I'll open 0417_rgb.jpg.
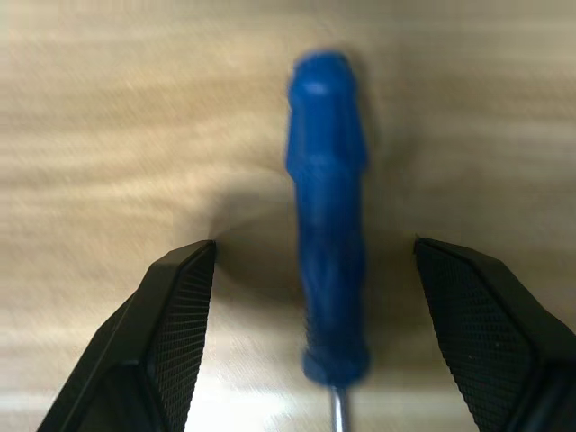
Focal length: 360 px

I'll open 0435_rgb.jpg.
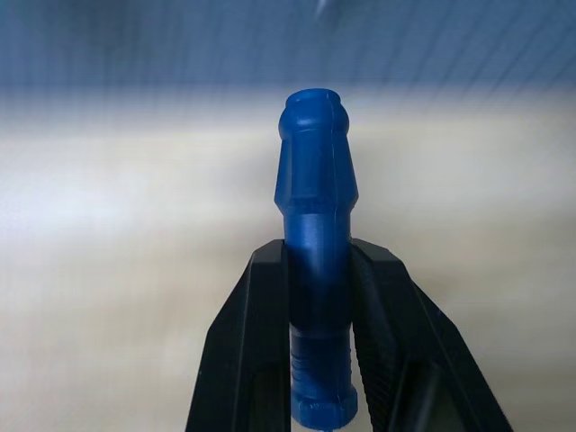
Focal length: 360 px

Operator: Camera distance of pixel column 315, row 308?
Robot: 88 millimetres
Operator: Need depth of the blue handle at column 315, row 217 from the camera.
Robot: 88 millimetres
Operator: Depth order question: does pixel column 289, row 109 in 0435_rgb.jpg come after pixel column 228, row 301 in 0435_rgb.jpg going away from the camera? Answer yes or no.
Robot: yes
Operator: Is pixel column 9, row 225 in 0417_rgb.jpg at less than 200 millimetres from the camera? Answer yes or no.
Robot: yes
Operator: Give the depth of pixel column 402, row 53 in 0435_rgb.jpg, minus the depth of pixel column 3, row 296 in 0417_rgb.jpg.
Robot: 131 millimetres
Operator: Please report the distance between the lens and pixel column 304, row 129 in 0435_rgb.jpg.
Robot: 93 millimetres
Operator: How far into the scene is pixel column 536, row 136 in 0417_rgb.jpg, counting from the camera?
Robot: 104 millimetres
